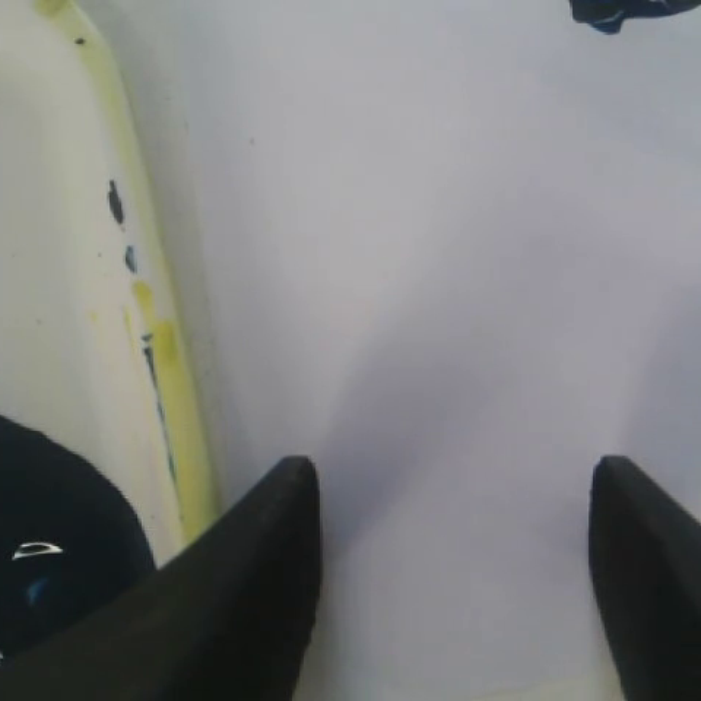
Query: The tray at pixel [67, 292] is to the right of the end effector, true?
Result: no
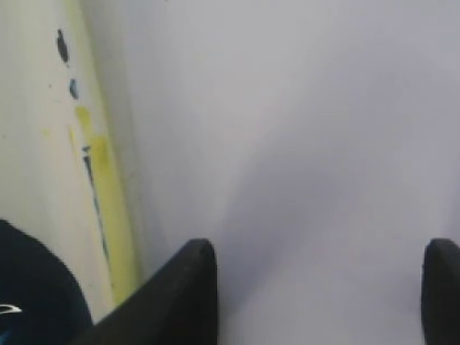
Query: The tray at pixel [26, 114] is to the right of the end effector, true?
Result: no
